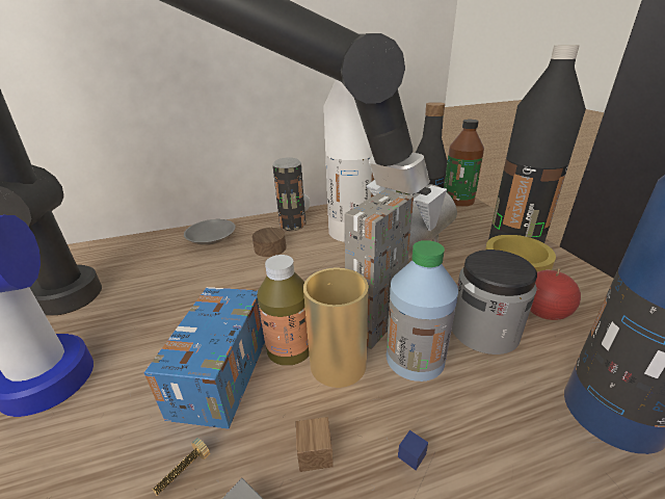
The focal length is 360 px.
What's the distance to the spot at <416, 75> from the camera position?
84.5 centimeters
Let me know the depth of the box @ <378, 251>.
38.2 centimeters
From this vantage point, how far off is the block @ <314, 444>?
31.6 centimeters
